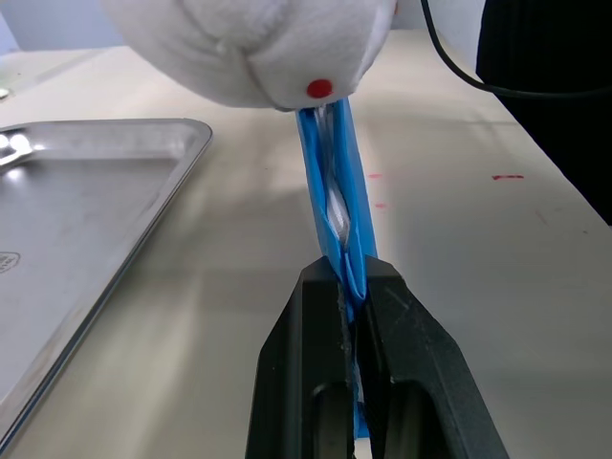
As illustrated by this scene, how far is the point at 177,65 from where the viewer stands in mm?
83

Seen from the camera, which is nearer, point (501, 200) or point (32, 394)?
point (32, 394)

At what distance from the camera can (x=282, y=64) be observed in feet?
0.25

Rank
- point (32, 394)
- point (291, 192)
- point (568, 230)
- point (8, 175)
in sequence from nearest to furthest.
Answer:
point (32, 394) → point (568, 230) → point (291, 192) → point (8, 175)

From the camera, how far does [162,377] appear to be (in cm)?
15.1

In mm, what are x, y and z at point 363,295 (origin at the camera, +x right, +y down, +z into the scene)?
(11, 13, 74)

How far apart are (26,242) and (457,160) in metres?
0.29

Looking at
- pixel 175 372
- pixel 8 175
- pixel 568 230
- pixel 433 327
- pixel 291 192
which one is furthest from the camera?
pixel 8 175

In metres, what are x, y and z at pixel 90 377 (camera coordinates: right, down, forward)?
(-0.090, 0.061, 0.153)

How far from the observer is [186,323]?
17.1cm

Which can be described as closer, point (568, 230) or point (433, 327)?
point (433, 327)

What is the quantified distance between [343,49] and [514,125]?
28.5cm

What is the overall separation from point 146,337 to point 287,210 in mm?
107

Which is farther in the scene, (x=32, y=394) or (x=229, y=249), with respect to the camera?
(x=229, y=249)

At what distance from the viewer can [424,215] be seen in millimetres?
218

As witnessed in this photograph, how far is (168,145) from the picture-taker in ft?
1.01

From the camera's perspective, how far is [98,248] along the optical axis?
0.22 metres

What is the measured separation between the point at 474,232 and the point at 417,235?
0.03 m

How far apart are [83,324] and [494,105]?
353mm

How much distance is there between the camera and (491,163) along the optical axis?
260 millimetres

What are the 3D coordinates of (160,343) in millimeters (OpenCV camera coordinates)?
(-65, 49, 164)

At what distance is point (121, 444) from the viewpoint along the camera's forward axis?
0.13 m

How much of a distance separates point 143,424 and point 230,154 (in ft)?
0.69
